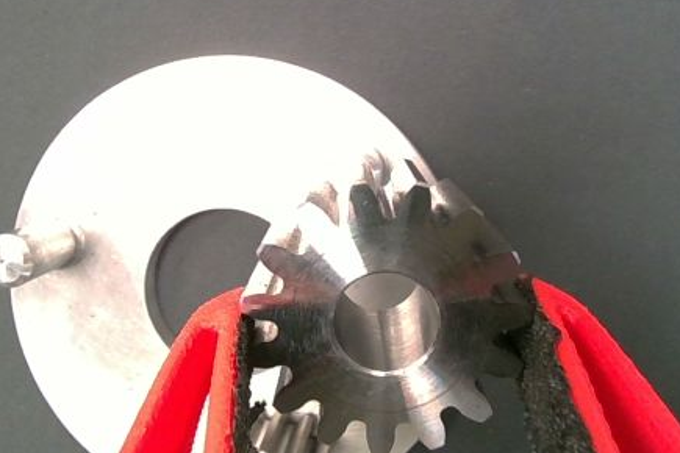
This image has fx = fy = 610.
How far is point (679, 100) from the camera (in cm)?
16.1
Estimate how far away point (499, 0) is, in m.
0.164
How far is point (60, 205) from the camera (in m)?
0.178
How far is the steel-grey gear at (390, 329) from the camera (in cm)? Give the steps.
Real span ≈ 4.1 cm
Opposite edges: (350, 189), (422, 441)
Span in pixels = √((422 - 350)² + (441 - 189)²) = 262 px
Depth = focal length × real span / span in pixels = 610 × 4.1 / 262 = 9.5 cm
